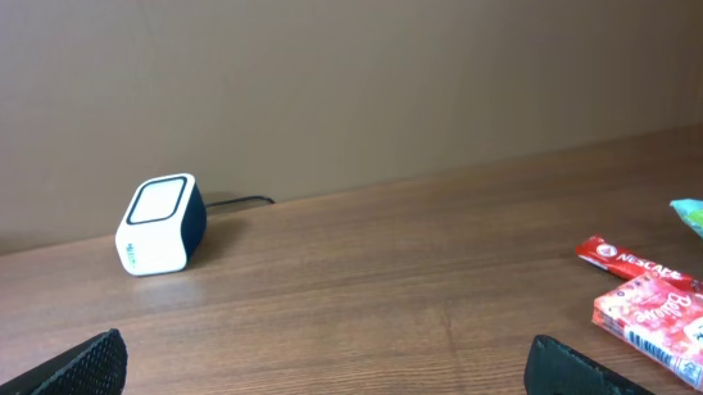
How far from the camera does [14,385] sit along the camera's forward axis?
2.49 inches

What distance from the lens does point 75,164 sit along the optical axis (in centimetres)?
60.5

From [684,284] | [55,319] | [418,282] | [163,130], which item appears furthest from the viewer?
[163,130]

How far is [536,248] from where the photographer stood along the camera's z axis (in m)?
0.429

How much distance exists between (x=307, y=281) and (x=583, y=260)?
10.60 inches

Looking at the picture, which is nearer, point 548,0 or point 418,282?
point 418,282

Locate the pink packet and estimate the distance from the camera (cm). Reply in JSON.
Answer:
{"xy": [671, 325], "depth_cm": 28.8}

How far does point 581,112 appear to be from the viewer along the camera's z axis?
61.0 centimetres

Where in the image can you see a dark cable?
[257, 198]

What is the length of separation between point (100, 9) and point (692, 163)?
0.763 m

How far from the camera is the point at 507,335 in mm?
334

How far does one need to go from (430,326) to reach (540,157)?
375 millimetres

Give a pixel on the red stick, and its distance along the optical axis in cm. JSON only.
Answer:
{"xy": [631, 260], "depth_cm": 36.2}

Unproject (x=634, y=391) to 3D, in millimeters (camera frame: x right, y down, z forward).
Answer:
(45, 31, 69)

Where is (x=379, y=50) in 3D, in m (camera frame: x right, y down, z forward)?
(0.036, -0.195, 0.557)

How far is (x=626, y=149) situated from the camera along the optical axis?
1.955 feet

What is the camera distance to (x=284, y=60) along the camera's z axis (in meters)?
0.556

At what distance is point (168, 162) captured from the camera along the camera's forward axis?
0.611m

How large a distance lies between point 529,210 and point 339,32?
32.4 centimetres

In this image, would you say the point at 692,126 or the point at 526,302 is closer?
the point at 526,302
